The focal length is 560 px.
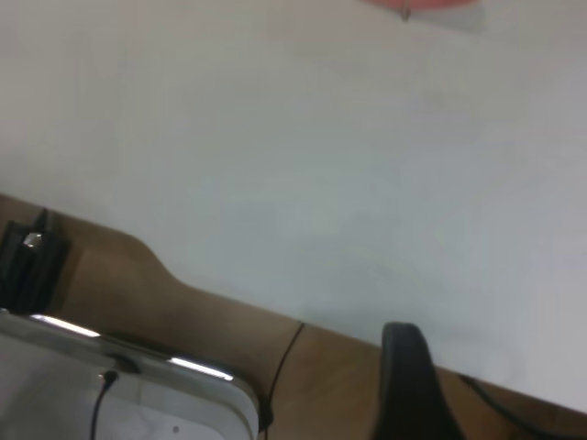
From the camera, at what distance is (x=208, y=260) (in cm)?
44.4

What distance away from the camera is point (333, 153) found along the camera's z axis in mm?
458

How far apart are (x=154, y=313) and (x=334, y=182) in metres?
0.95

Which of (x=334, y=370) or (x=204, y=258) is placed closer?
(x=204, y=258)

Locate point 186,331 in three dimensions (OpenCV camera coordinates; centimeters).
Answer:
(-23.2, 24.4, 127.6)

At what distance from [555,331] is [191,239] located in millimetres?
295

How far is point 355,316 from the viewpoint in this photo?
44.0 centimetres

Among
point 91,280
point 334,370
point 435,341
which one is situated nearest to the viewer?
point 435,341

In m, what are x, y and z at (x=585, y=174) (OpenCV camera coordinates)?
(0.241, -0.041, 0.457)

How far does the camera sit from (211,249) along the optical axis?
17.55 inches

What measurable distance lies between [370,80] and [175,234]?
205 mm

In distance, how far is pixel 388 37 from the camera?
47.1cm

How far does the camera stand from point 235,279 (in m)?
0.44

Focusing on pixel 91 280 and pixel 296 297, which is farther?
pixel 91 280

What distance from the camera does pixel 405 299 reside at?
17.40 inches

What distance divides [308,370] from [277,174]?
0.69 metres

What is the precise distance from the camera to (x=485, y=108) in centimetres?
46.4

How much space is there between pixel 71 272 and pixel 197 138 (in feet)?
3.30

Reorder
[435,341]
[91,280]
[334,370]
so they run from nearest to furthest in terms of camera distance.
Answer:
[435,341] < [334,370] < [91,280]

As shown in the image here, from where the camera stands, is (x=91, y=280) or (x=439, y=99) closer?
(x=439, y=99)

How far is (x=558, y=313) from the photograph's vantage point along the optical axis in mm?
442

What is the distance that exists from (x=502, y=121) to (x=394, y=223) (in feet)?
0.41

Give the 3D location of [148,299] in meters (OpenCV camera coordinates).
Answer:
(-0.328, 0.175, 1.306)
